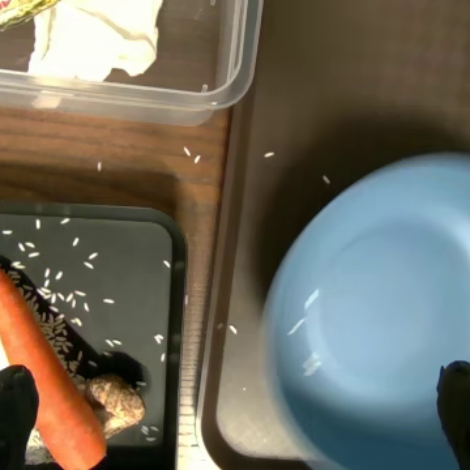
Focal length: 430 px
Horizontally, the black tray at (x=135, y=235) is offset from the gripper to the left.
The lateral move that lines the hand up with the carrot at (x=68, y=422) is 4 inches left.
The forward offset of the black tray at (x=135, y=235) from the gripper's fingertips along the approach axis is 7 inches.
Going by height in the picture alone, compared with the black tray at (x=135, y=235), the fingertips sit lower.
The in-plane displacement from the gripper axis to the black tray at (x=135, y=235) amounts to 3 inches left and 2 inches down.
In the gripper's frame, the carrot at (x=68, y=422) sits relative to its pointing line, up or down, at 5 inches down.
